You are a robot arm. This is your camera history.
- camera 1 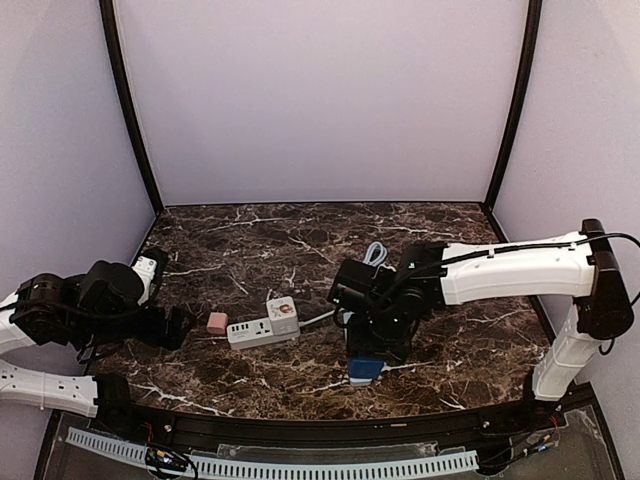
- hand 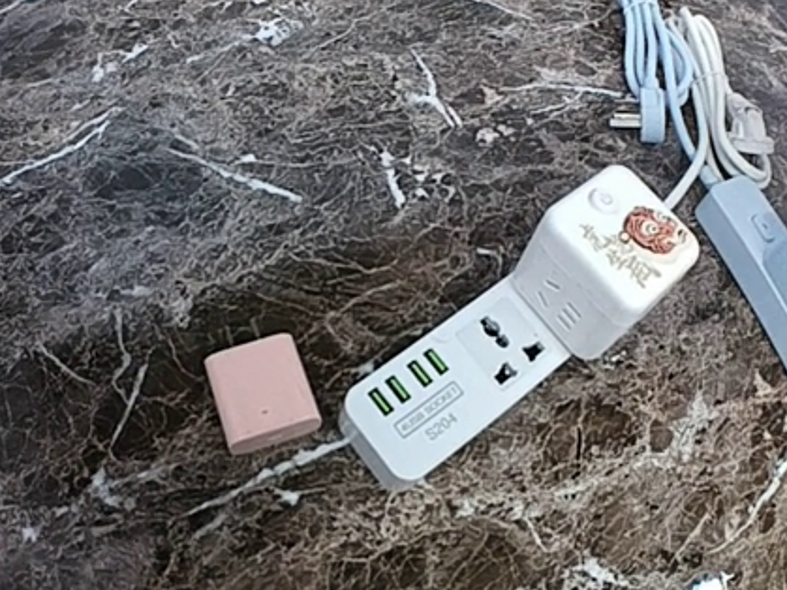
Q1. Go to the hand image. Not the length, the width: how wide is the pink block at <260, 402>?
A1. around 0.041m

